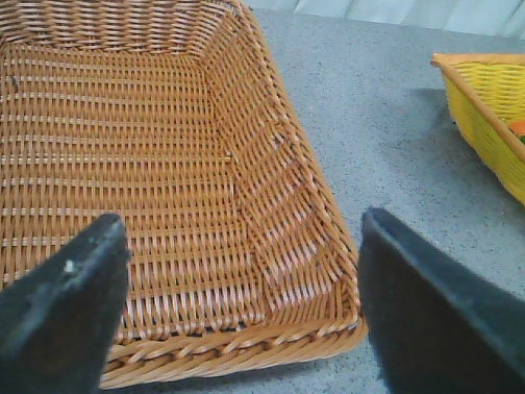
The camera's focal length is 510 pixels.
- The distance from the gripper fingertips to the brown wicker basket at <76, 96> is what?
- 31.8cm
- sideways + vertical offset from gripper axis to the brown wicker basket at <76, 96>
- 12.5cm to the left, 4.8cm down
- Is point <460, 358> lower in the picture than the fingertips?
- yes
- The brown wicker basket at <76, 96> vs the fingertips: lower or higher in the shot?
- higher
